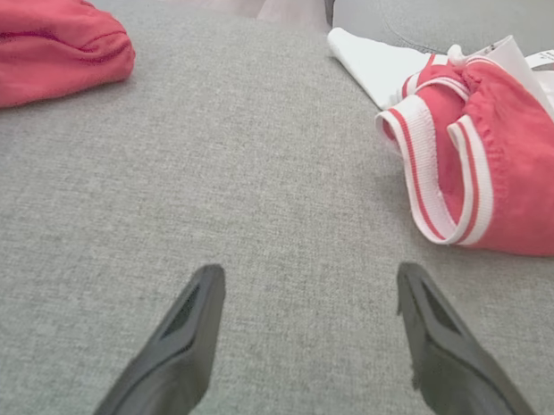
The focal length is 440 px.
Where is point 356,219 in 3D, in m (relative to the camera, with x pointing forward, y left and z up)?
(0.189, -0.035, -0.006)

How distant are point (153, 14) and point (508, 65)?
0.874ft

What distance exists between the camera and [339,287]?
16.2 centimetres

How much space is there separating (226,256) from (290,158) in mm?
70

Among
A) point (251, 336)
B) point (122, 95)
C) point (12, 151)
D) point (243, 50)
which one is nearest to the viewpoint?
point (251, 336)

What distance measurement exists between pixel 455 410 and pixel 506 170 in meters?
0.123

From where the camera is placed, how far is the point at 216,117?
0.236m

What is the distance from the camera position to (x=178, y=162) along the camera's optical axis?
0.203 m

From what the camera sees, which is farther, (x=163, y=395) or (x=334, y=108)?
(x=334, y=108)

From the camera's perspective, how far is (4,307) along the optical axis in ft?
0.468

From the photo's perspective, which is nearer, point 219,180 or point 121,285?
point 121,285

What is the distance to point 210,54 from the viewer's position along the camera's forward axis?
0.301m

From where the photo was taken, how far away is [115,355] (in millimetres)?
136

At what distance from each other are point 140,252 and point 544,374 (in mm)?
154

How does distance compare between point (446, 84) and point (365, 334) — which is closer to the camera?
point (365, 334)

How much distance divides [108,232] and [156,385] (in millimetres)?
108

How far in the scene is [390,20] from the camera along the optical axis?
0.658 metres

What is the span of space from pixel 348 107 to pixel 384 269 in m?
0.126

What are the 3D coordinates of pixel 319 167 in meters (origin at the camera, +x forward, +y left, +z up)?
(0.214, -0.021, 0.019)

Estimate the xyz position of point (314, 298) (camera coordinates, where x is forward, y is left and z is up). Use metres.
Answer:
(0.158, -0.014, -0.033)

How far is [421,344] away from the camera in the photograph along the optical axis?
0.267 ft

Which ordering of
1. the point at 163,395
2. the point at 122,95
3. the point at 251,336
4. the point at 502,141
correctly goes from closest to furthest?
the point at 163,395
the point at 251,336
the point at 502,141
the point at 122,95

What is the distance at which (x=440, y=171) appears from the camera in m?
0.188
